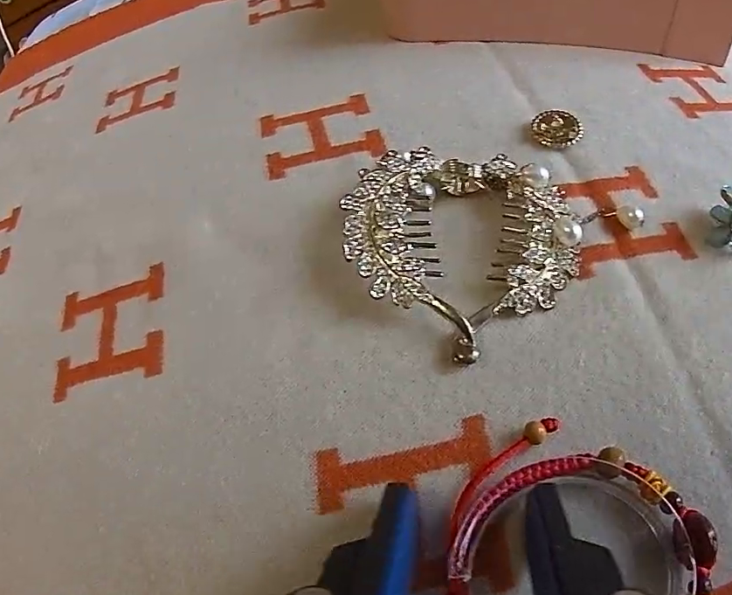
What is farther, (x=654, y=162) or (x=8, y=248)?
(x=8, y=248)

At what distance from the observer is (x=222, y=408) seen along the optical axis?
14.7 cm

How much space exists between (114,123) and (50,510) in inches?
7.47

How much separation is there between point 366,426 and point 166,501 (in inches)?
2.37

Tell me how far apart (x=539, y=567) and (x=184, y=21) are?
357 mm

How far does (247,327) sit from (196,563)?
7.0 centimetres

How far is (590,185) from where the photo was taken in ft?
0.569

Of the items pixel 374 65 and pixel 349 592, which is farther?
pixel 374 65

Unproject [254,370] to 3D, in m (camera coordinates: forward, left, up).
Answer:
(0.152, 0.032, -0.020)

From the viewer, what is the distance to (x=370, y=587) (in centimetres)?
7.9

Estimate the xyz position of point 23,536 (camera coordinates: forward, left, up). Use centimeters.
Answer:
(13.3, 11.3, -6.9)

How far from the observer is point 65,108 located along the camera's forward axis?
27.3 cm

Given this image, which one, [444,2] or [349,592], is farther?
[444,2]

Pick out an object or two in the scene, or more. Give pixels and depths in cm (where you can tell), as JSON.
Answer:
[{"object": "gold button", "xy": [557, 129], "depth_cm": 18.6}, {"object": "gold rhinestone hair comb", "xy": [457, 238], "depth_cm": 16.7}, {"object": "orange-and-cream H-patterned blanket", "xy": [160, 212], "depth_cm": 19.8}, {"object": "red braided bracelet", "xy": [460, 565]}]

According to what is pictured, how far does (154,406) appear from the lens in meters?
0.151

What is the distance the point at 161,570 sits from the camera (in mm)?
123

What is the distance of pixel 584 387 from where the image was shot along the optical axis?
13.3 centimetres

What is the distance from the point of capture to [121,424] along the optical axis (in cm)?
14.9
